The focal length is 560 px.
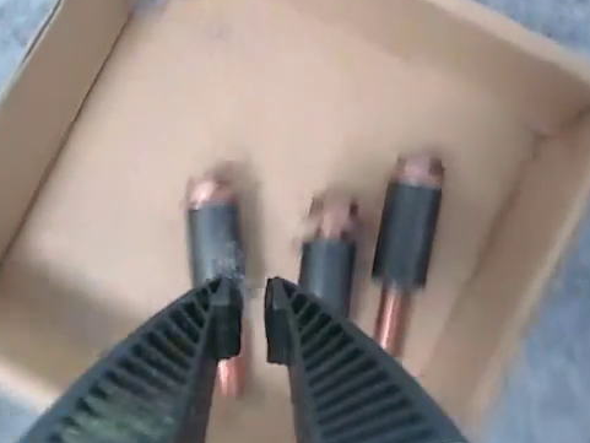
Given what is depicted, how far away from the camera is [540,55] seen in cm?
18.7

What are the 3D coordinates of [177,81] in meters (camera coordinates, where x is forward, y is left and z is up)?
(0.227, 0.049, 0.058)

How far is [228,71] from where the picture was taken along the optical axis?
22.6 cm

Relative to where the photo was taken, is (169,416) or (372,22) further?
(372,22)

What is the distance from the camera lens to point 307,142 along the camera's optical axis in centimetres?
22.5

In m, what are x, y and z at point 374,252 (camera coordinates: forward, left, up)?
(0.223, -0.032, -0.012)

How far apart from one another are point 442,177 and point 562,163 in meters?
0.042

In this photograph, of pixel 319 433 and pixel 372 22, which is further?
pixel 372 22

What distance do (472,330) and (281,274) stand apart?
0.245 ft

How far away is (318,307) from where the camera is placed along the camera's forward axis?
117 millimetres

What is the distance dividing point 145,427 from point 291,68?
17.1 cm

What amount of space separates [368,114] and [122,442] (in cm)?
17.2

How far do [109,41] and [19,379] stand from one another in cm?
13.4

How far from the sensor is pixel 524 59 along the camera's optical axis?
0.192m

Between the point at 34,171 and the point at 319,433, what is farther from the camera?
the point at 34,171

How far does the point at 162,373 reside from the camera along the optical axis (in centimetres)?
9.7

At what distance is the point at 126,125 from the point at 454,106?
0.135 m

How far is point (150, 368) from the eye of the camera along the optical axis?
0.096 m

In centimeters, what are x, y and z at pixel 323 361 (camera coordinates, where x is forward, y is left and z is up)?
(10.6, -0.5, -2.6)

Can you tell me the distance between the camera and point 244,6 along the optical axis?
22.7 centimetres

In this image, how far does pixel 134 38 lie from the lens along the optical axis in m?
0.228
